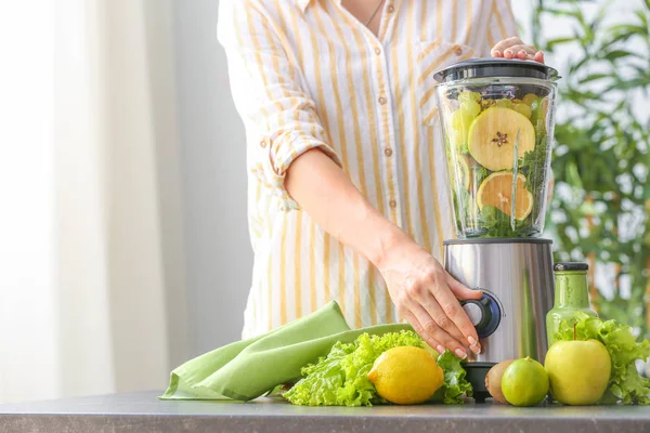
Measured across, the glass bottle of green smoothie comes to 0.2 feet.
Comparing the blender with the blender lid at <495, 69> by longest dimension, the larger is the blender.
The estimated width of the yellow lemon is 0.2 feet.
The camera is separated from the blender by 5.4 feet.
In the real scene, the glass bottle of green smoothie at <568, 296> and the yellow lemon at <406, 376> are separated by 0.7 feet, point to point.
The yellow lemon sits 5.0 feet from the camera.
